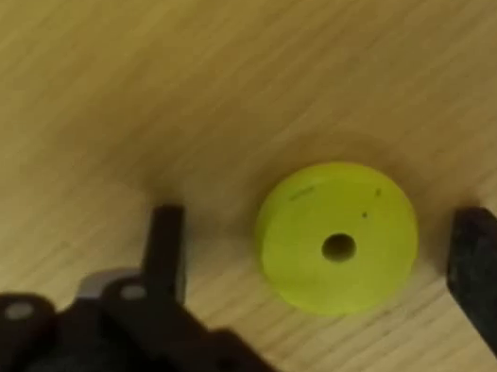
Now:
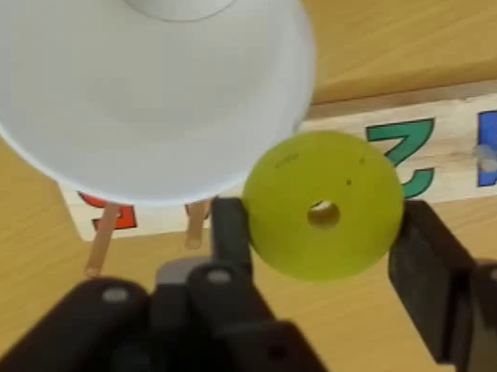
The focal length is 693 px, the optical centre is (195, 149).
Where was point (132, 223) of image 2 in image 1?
out of view
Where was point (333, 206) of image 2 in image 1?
moved
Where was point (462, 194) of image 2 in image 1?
out of view
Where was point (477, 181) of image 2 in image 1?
out of view
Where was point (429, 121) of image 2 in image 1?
out of view
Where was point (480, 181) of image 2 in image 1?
out of view
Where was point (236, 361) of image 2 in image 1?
on the gripper
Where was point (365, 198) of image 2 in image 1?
moved
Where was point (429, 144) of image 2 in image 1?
out of view
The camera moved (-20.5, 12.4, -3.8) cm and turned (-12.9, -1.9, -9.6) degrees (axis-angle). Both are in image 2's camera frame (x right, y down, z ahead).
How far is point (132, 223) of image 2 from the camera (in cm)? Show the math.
Match in image 1: out of view, so can't triangulate
Estimated depth ~ 34.0 cm
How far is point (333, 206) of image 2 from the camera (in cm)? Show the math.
Match in image 1: it moved, so can't triangulate
Estimated depth ~ 16.2 cm
